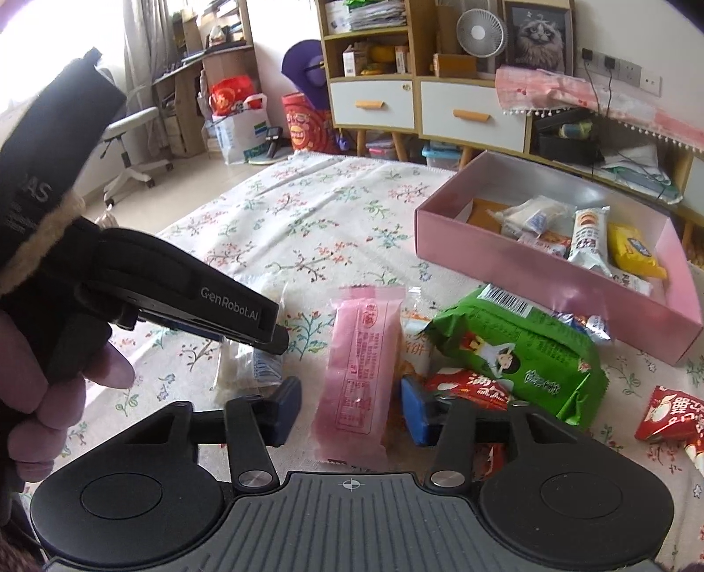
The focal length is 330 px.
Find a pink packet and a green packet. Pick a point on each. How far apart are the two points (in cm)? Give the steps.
Pink packet: pixel (361, 365), depth ≈ 13.8 cm
Green packet: pixel (519, 352), depth ≈ 15.1 cm
Offset in the image plane ≈ 8.1 cm
Depth offset = 15.1 − 13.8 = 1.3 cm
Straight-line distance = √(offset in the image plane² + depth offset²) = √(8.1² + 1.3²) = 8.2 cm
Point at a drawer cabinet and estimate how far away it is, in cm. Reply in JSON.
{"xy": [462, 115], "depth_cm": 88.8}
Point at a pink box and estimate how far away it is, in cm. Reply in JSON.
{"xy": [505, 268], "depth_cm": 22.7}
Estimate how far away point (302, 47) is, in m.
1.071
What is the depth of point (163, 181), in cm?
174.7
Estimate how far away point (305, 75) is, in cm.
115.2
